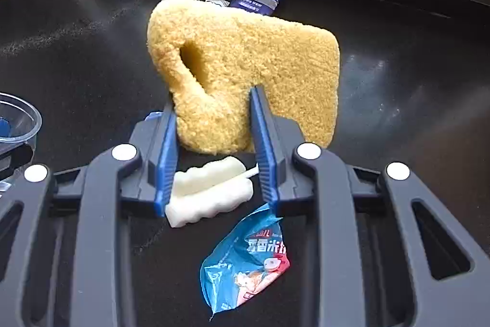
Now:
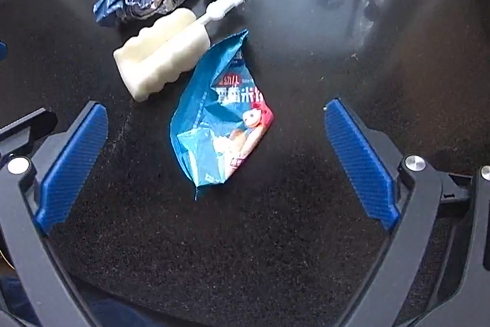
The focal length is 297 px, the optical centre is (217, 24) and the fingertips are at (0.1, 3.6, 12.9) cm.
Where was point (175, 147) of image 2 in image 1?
[201, 275]
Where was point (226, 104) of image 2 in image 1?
[254, 253]
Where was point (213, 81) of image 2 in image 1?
[248, 235]
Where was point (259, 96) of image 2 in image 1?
[283, 249]
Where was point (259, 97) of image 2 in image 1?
[283, 250]
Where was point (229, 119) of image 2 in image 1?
[252, 261]
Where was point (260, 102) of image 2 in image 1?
[282, 254]
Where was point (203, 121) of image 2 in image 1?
[229, 258]
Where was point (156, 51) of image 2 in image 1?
[202, 193]
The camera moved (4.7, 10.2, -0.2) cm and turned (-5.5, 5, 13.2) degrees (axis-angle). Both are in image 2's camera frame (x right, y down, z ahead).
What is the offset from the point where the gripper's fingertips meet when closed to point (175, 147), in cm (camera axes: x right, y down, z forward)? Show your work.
Same point in image 1: (201, 275)
Lens distortion: too large to triangulate
Estimated depth ≈ 19.5 cm
Right of the camera ≈ -3.0 cm
Down from the camera ≈ 8.6 cm
From the fingertips = (right, down, depth) - fingertips = (-3.0, 8.6, 19.5) - (0.1, 3.6, 12.9) = (-3.1, 5.0, 6.6) cm
Between the fingers? no
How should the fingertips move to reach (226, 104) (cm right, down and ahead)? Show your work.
Same point in image 1: (254, 253)
Lens distortion: too large to triangulate
Estimated depth ≈ 21.6 cm
Right of the camera ≈ 0.7 cm
Down from the camera ≈ 6.0 cm
From the fingertips = (right, down, depth) - fingertips = (0.7, 6.0, 21.6) - (0.1, 3.6, 12.9) = (0.6, 2.4, 8.7) cm
Between the fingers? no
